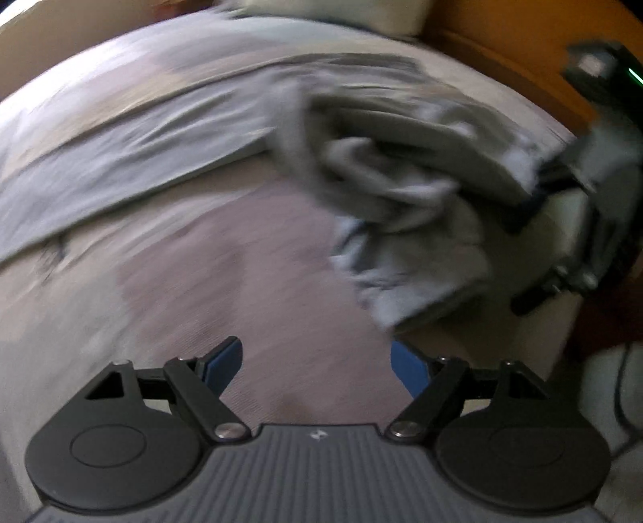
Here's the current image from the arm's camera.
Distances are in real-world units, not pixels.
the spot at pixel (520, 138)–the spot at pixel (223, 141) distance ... 431 millimeters
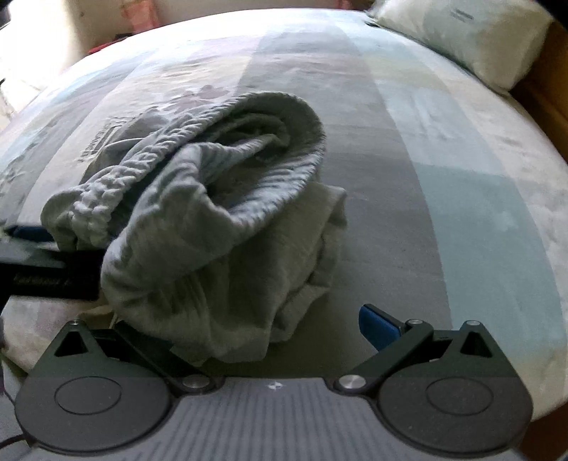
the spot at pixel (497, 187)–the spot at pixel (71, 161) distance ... 629 millimeters
